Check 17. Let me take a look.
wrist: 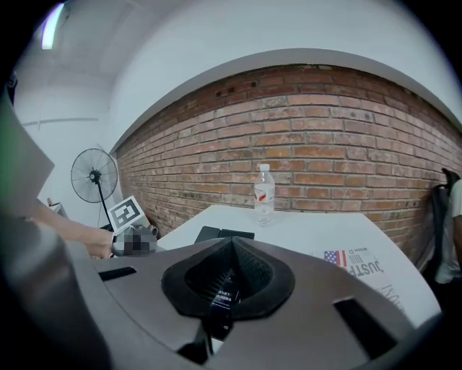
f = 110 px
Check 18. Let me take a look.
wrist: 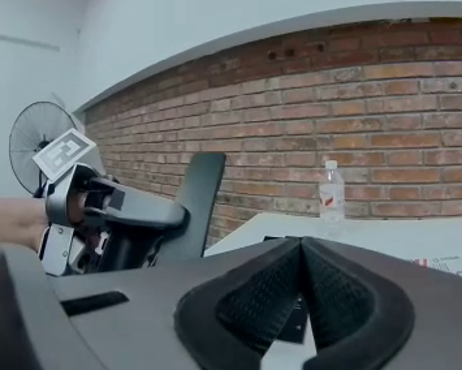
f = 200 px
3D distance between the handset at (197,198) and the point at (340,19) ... 65cm
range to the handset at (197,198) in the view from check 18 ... 23cm
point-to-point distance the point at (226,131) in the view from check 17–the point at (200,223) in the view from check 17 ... 46cm
